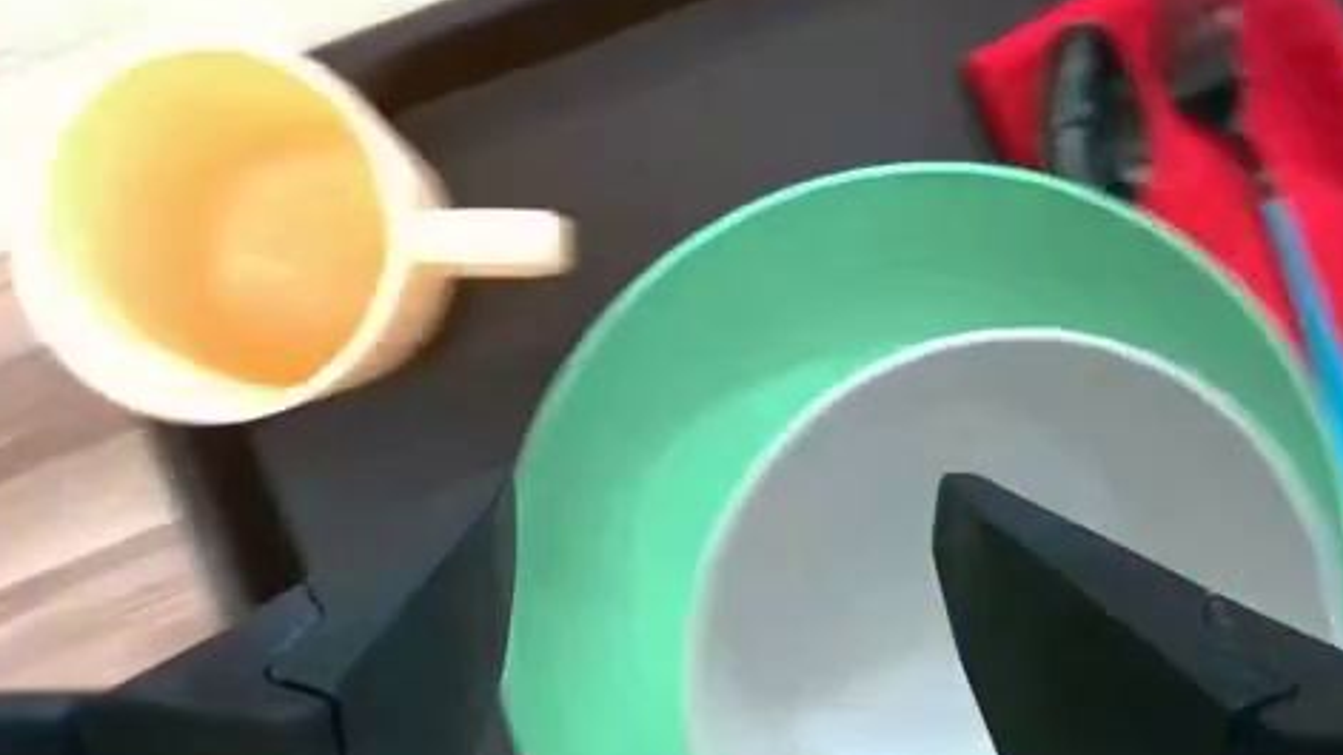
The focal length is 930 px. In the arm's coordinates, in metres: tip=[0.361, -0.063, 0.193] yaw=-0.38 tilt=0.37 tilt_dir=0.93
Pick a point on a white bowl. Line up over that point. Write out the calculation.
White bowl: pixel (862, 588)
Going straight down, the gripper lands at: (637, 431)
Offset right in the picture ≈ 0.072 m
Offset up in the picture ≈ -0.050 m
Picture right, in the arm's axes = (cos(yaw), sin(yaw)) = (cos(-0.38), sin(-0.38)) = (0.929, -0.371)
Picture up, in the arm's axes = (-sin(yaw), cos(yaw)) = (0.371, 0.929)
Move = offset right * picture right + offset up * picture up = 0.072 * (0.929, -0.371) + (-0.050) * (0.371, 0.929) = (0.048, -0.073) m
Goal = tip + move = (0.361, -0.063) + (0.048, -0.073) = (0.409, -0.136) m
Length of the move = sqrt(0.048^2 + (-0.073)^2) = 0.087 m
Lined up already (within 0.02 m)? 0.087 >= 0.02, so no
